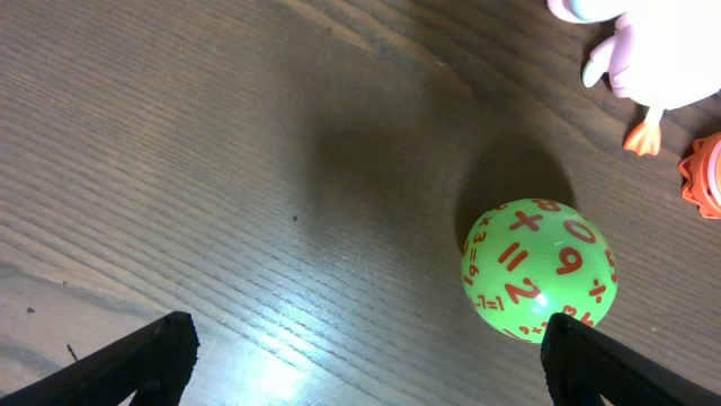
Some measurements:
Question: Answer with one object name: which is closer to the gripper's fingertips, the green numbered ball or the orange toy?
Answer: green numbered ball

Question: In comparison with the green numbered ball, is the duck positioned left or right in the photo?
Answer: right

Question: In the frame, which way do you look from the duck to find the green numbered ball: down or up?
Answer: down

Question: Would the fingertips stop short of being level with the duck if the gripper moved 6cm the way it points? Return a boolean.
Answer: True

